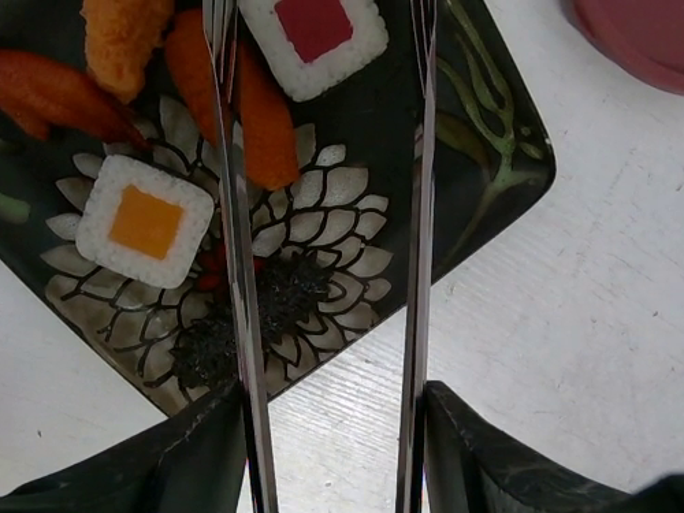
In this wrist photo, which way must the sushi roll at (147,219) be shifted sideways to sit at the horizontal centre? Right.
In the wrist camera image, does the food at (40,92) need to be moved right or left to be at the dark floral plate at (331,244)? Right.
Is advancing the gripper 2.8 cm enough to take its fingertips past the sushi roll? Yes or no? No.
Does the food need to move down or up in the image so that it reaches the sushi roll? Down.
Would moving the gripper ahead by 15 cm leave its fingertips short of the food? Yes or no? No.
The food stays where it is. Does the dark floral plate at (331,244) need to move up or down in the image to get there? Up.
